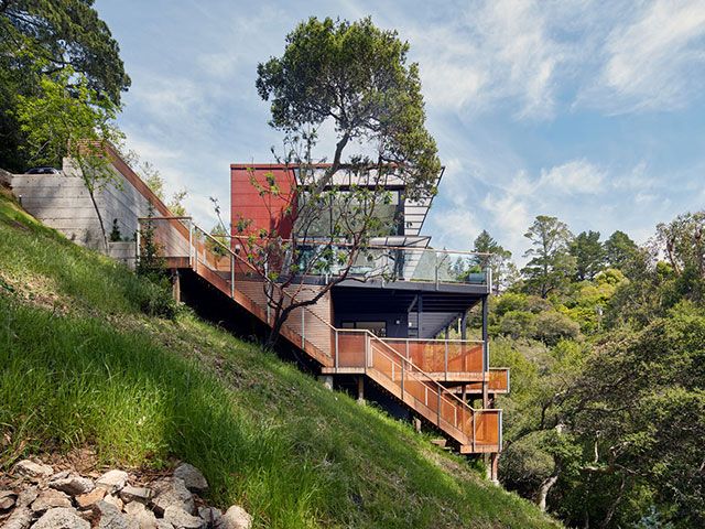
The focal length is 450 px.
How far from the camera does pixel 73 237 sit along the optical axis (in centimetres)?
1049

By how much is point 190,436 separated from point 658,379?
16.6 metres

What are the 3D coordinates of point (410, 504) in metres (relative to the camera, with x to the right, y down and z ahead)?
(0.61, 2.51, 4.66)

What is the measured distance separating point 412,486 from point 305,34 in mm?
14766

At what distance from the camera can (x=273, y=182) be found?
1085 cm

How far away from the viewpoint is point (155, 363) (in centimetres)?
359

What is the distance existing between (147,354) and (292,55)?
14.5 m

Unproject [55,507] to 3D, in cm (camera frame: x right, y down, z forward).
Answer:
(-135, 111, 203)

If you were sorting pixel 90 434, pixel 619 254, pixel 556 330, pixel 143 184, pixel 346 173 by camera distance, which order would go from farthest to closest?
pixel 619 254
pixel 556 330
pixel 346 173
pixel 143 184
pixel 90 434

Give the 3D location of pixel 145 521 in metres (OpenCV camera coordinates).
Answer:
(-1.02, 1.28, 2.21)

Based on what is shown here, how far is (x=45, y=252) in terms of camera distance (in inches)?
254

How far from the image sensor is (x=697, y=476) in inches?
580

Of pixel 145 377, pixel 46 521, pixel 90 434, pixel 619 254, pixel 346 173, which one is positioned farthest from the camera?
pixel 619 254

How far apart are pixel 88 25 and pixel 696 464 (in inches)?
1176

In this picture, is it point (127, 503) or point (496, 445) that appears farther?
point (496, 445)

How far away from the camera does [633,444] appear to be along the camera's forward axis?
14734 mm

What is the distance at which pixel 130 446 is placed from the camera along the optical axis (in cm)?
255

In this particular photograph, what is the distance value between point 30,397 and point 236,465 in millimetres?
1221

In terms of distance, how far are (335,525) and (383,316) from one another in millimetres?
13855

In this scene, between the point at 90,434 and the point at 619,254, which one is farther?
the point at 619,254

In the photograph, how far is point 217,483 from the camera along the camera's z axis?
268 centimetres

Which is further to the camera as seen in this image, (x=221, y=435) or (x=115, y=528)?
(x=221, y=435)

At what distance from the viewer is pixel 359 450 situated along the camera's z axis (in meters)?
5.48
